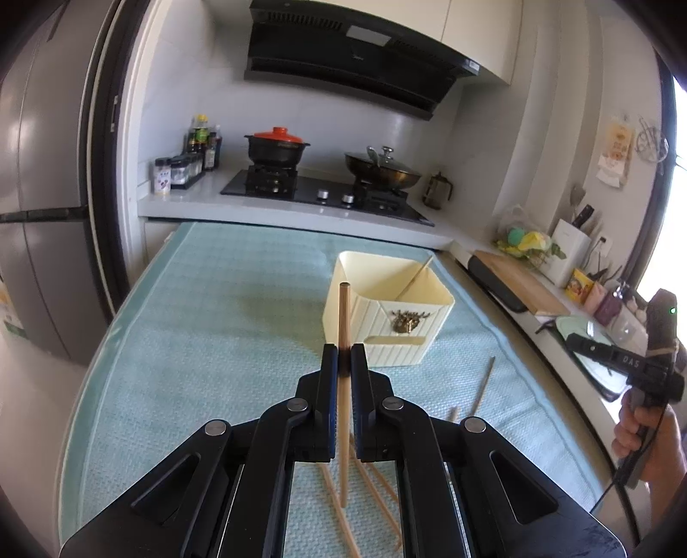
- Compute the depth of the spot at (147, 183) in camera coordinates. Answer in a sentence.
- The estimated depth of the spot at (147, 183) from the camera is 606 mm.
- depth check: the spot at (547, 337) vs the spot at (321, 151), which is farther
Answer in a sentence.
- Of the two, the spot at (547, 337) and the spot at (321, 151), the farther is the spot at (321, 151).
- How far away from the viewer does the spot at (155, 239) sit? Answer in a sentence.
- In this image, the depth of the spot at (155, 239) is roughly 662 mm.
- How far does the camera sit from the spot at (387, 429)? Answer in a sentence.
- From the lens, the spot at (387, 429) is about 68 mm away.
